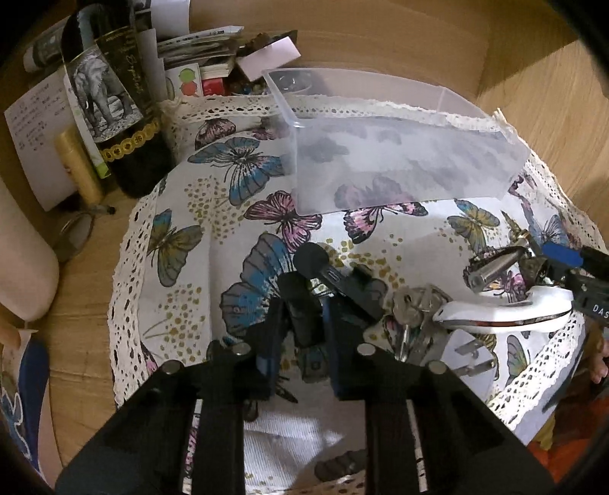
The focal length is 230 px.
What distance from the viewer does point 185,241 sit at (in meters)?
0.15

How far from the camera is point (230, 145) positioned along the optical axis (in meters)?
0.21

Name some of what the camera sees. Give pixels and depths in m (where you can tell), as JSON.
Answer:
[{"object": "clear bin", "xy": [400, 160]}, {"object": "black gadget", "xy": [305, 301], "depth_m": 0.122}]

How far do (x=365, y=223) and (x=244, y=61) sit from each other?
0.23 m

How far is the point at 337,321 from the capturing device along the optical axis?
0.10 metres

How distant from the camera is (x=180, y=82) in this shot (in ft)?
0.57

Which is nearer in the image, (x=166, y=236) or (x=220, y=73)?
(x=166, y=236)

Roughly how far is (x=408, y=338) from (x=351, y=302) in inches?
1.63

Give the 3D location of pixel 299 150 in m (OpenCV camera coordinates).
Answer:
(-0.003, -0.050, 0.117)

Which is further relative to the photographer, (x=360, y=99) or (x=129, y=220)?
(x=360, y=99)

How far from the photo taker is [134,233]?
15.4 centimetres

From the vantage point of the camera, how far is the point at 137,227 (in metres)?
0.16

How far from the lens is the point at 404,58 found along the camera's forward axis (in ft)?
0.93

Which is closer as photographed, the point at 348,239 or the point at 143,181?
the point at 348,239

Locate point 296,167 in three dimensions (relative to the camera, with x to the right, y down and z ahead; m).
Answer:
(-0.005, -0.044, 0.128)

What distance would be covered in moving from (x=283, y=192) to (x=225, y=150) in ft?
0.27

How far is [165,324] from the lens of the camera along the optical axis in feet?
0.36

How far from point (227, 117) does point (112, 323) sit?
22.5 cm
